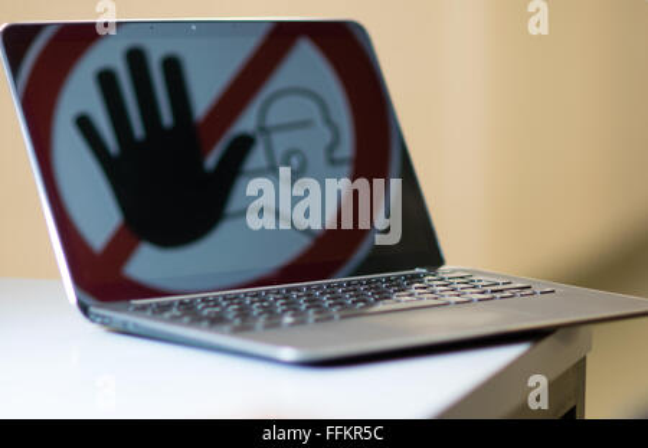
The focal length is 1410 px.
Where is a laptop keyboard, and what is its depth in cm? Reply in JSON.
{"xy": [333, 301], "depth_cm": 83.4}
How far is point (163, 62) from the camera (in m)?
0.94
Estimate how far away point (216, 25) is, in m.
0.96
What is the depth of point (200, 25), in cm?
95.9
